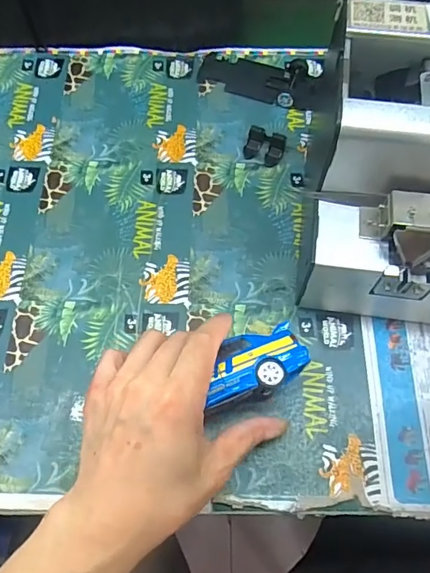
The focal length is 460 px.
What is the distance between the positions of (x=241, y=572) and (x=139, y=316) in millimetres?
800

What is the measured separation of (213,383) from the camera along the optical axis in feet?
0.978

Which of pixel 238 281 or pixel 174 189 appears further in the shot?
pixel 174 189

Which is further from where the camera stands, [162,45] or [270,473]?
[162,45]

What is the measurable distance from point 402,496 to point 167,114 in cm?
39.3

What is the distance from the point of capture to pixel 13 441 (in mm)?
335

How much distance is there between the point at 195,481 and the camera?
259 mm

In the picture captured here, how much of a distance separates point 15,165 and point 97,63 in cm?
15.1

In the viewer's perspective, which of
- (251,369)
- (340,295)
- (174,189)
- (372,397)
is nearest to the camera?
(251,369)

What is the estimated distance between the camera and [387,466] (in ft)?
1.066

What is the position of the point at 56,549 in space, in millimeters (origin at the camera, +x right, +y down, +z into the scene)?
(-87, 143, 250)

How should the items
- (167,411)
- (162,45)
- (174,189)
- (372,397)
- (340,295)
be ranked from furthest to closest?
(162,45)
(174,189)
(340,295)
(372,397)
(167,411)

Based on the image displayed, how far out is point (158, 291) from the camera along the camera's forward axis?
384 millimetres

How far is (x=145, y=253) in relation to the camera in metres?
0.400

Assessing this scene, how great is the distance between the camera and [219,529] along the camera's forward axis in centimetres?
96.6

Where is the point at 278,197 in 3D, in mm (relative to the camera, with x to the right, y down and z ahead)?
(59, -82, 423)

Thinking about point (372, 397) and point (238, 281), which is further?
point (238, 281)

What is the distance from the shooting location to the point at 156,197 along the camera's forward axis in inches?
16.70

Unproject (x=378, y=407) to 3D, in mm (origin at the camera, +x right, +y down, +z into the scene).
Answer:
(122, 90, 342)

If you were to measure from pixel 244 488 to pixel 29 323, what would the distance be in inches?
8.36

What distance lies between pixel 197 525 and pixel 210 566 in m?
0.081

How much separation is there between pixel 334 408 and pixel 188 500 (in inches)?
5.51

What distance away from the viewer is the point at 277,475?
0.324 m
